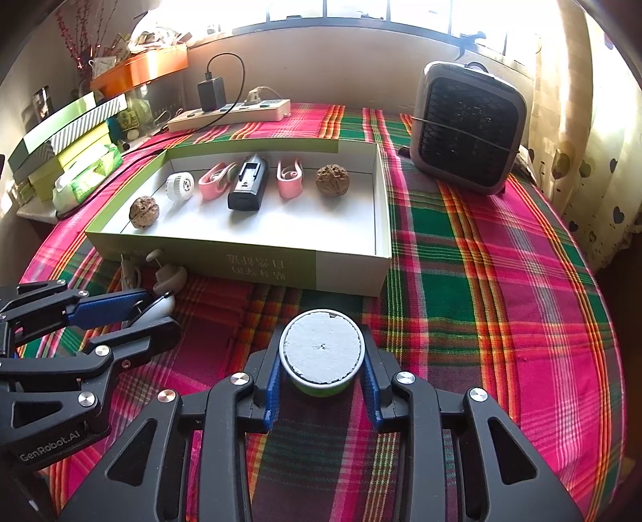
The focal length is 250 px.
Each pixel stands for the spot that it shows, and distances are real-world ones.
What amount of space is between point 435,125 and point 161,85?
622 millimetres

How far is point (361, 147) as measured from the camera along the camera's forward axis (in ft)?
0.69

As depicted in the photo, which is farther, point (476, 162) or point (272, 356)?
point (476, 162)

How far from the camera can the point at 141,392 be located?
102 millimetres

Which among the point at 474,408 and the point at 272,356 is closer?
the point at 474,408

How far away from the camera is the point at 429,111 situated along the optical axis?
18.7 cm

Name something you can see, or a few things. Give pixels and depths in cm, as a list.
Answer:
- charger (212,94): 34.6 cm
- grey fan heater (467,128): 17.6 cm
- white lid (322,349): 9.3 cm
- box (240,264): 13.6 cm
- white cap (179,185): 19.1 cm
- plaid cloth (501,281): 15.0 cm

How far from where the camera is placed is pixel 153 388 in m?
0.10

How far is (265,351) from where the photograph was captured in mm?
95

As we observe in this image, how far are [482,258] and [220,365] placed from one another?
0.643ft

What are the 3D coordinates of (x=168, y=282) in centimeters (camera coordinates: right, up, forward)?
(-9.2, -0.8, 13.1)

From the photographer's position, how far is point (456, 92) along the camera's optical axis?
0.522ft

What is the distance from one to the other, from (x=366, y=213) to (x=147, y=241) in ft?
0.53

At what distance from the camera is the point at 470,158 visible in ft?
0.64

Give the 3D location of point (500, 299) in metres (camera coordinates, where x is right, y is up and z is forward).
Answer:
(0.129, -0.022, 0.140)

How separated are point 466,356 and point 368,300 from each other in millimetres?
69

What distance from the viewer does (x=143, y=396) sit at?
0.330 feet

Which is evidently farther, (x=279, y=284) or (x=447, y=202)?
(x=447, y=202)
